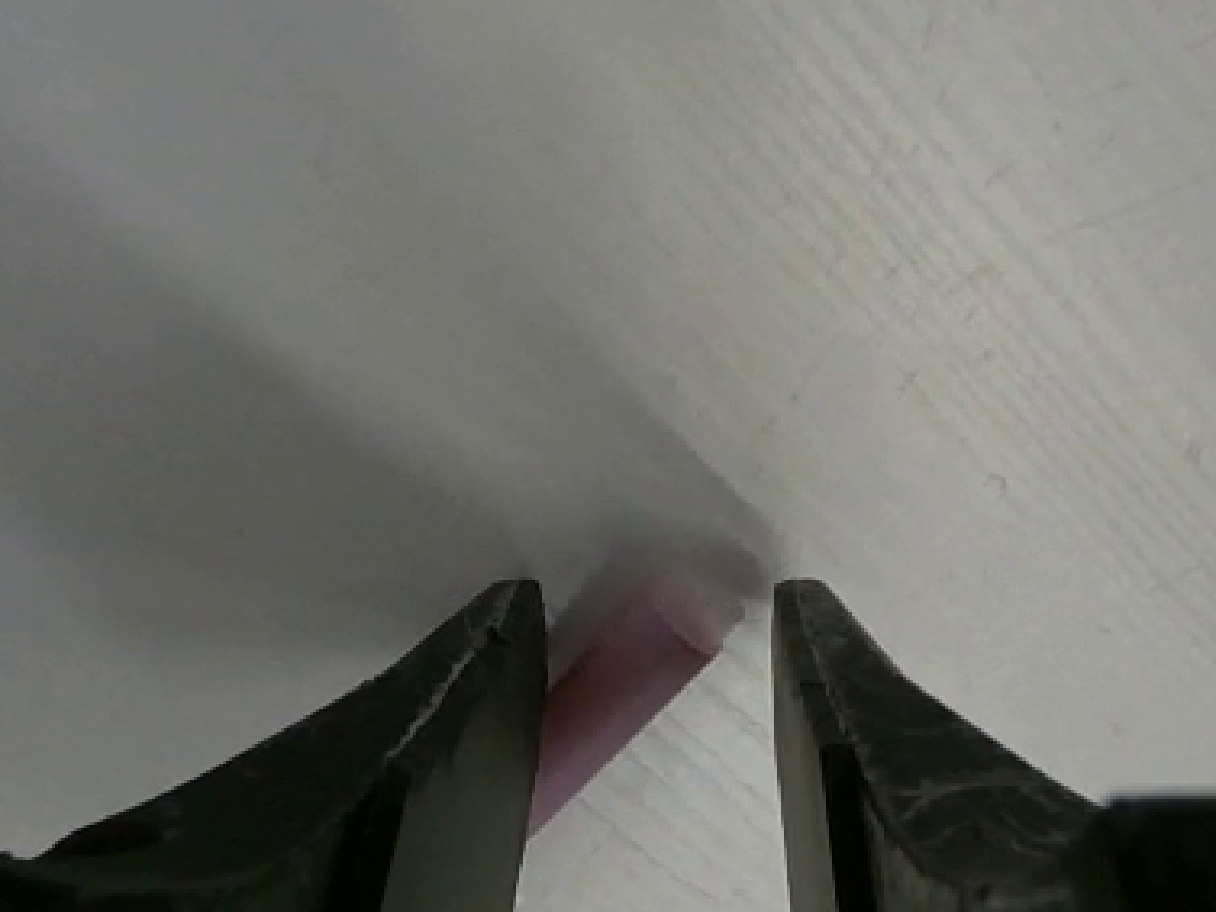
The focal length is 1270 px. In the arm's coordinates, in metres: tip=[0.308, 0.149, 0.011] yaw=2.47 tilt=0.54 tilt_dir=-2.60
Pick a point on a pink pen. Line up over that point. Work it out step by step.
Pink pen: at (630, 649)
Going straight down, the gripper lands at: (652, 605)
Error right in the picture ≈ -0.004 m
Error up in the picture ≈ -0.002 m
Picture right, in the arm's axes = (cos(yaw), sin(yaw)) = (cos(2.47), sin(2.47)) = (-0.783, 0.622)
Picture up, in the arm's axes = (-sin(yaw), cos(yaw)) = (-0.622, -0.783)
Move = error right × picture right + error up × picture up = -0.004 × (-0.783, 0.622) + (-0.002) × (-0.622, -0.783) = (0.004, -0.001) m
Target = tip + move = (0.308, 0.149) + (0.004, -0.001) = (0.312, 0.148) m
Distance to move = √(0.004² + (-0.001)²) = 0.004 m
Lined up before the move (within 0.02 m)? 0.004 < 0.02, so yes
